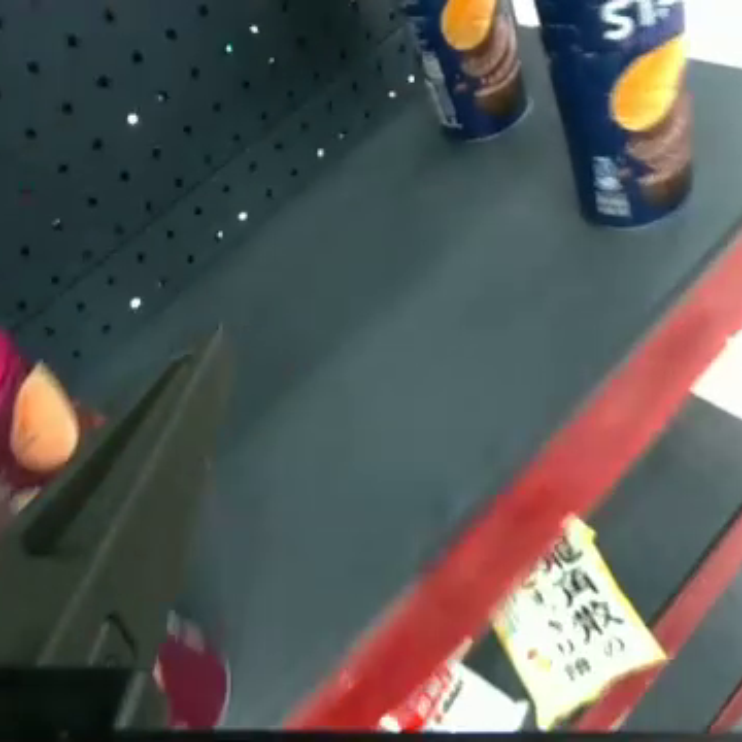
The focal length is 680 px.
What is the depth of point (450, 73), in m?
0.45
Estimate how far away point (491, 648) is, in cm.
69.7
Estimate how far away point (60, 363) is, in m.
0.46
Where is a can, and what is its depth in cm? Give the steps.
Pixel: (462, 29)
Endpoints: (422, 76), (517, 48)
Size in pixels = √((517 - 422)² + (76 - 48)²) = 99 px
True size ≈ 6.7 cm
Depth = focal length · true size / size in pixels = 680 · 6.7 / 99 = 46.0 cm
